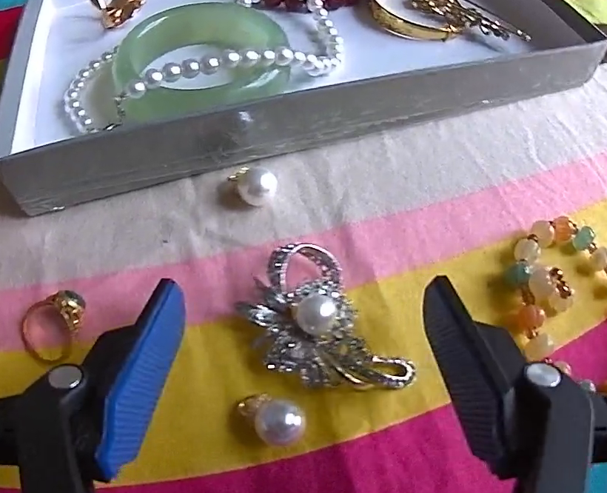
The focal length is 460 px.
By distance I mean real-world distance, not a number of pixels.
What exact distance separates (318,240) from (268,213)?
0.020 metres

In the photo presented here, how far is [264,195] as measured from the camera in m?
0.159

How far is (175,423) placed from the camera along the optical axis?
0.397ft

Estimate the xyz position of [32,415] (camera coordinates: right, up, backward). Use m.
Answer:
(-0.047, -0.032, -0.067)

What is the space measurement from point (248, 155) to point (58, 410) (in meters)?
0.117

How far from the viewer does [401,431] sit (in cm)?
12.3

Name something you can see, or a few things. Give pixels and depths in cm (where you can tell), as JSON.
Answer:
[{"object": "pearl earring", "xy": [275, 420], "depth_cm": 11.4}, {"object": "silver pearl brooch", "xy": [318, 325], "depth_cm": 12.9}, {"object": "green stone", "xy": [72, 297], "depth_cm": 12.9}, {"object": "pastel bead bracelet", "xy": [579, 300]}, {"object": "green jade bangle", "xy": [199, 58]}, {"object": "gold bangle", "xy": [410, 13]}]

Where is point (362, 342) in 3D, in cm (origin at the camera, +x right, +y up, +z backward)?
(1.7, -2.9, -13.5)

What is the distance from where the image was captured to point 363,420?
124mm

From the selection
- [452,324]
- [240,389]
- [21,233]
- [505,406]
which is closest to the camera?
[505,406]

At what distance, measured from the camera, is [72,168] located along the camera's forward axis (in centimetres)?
13.9

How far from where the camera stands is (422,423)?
0.124 m

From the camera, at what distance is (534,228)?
153 mm

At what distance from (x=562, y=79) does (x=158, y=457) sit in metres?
0.238

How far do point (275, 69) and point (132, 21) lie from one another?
10.9 centimetres

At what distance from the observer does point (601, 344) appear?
0.136 meters

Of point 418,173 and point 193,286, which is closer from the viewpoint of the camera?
point 193,286

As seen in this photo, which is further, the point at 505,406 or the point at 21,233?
the point at 21,233
